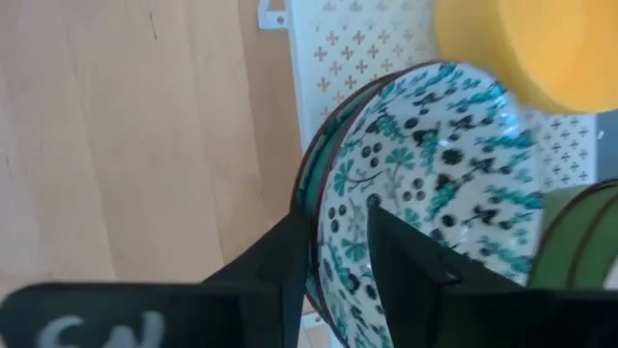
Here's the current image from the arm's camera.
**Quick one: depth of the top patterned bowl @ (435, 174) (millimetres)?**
163 millimeters.

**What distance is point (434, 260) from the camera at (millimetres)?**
68 millimeters.

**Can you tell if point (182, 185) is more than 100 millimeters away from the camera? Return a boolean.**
True

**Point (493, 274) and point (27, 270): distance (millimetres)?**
302 millimeters.

